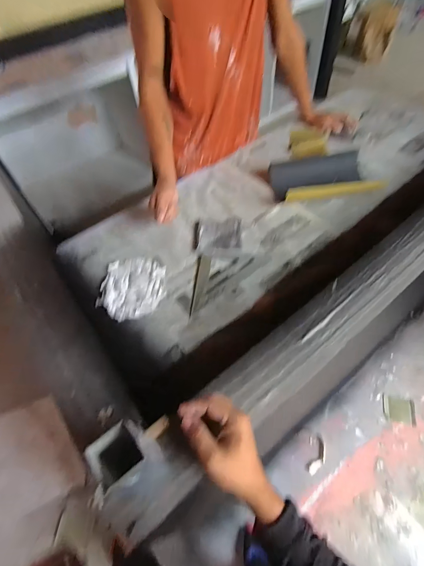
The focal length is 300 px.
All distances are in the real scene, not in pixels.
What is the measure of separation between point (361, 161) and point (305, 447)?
1.09 metres

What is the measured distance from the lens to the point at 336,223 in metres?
0.78

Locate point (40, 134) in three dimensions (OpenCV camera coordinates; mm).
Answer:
(-982, -847, 1700)

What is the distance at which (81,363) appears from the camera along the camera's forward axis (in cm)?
50.6

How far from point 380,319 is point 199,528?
1157 millimetres

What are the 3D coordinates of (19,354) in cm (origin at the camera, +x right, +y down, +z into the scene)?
(-97.0, 36.2, 150.0)

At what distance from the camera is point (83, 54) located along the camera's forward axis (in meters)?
1.66

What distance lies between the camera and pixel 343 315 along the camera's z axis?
1.771 feet

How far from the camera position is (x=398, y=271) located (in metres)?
0.58

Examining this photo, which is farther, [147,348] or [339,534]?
[339,534]

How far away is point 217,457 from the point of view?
1.190ft

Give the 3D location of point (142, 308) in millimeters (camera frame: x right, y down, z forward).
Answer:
(-160, 58, 680)

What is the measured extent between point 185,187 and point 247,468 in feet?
2.55

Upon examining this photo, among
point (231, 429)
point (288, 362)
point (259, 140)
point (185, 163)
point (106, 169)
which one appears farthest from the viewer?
point (106, 169)

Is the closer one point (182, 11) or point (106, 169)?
point (182, 11)

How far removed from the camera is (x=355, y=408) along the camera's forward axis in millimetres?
1300

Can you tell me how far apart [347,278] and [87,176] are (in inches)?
76.65

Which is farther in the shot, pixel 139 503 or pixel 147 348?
pixel 147 348

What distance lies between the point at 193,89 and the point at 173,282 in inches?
19.93

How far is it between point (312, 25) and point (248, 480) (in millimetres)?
2750

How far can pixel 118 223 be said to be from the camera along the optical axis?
32.94 inches

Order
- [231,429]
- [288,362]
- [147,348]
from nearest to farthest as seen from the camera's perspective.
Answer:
[231,429], [288,362], [147,348]

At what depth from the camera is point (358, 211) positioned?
2.599ft
